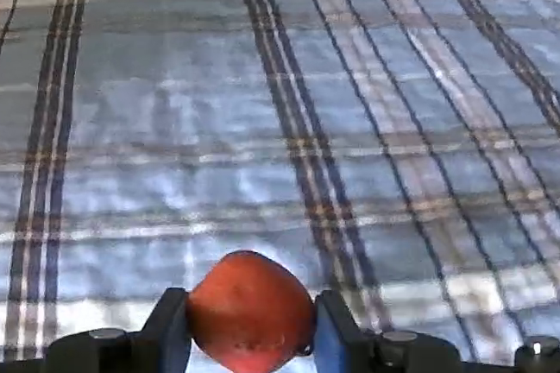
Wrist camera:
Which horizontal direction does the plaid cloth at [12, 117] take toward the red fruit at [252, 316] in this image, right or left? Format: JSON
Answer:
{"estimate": "right"}
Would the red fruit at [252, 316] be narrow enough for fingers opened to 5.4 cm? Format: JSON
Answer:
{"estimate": true}
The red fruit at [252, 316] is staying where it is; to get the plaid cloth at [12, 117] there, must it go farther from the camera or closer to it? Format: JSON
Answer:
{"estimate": "closer"}
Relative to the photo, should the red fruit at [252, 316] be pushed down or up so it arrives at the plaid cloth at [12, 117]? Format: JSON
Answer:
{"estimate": "up"}
